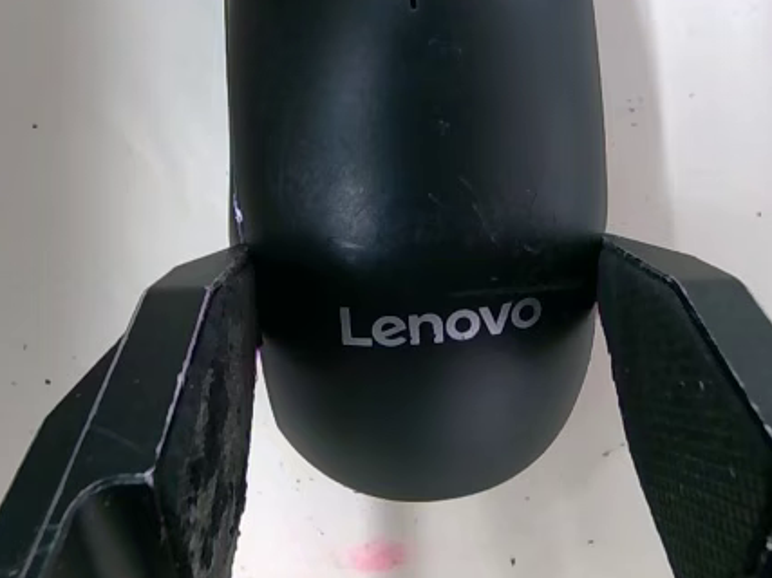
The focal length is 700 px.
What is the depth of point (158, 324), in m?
0.07
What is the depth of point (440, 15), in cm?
9.5
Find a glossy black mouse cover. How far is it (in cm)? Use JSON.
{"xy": [418, 141], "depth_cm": 9.1}
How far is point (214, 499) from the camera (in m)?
0.07
